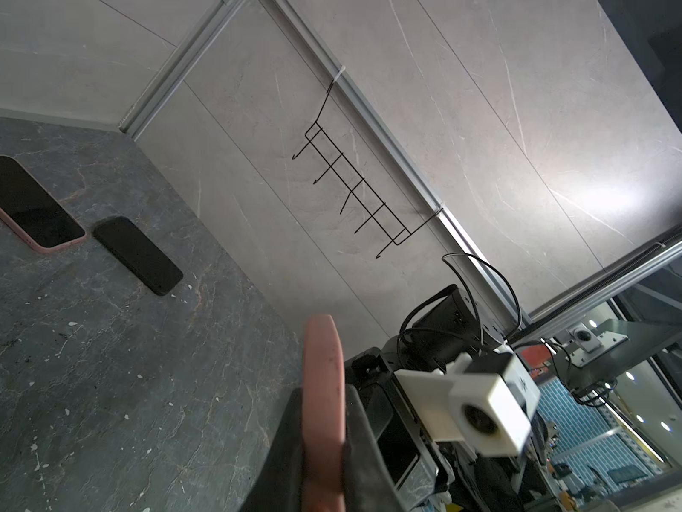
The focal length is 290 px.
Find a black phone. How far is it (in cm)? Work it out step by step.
Position in the image: (121, 237)
Opposite edges: (125, 266), (151, 240)
Size in pixels = √((151 - 125)² + (266 - 240)²) = 37 px
True size ≈ 6.9 cm
Distance = focal length × true size / size in pixels = 290 × 6.9 / 37 = 54.1 cm
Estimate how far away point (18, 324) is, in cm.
32.3
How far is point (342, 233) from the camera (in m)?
0.752
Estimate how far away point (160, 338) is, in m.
0.453
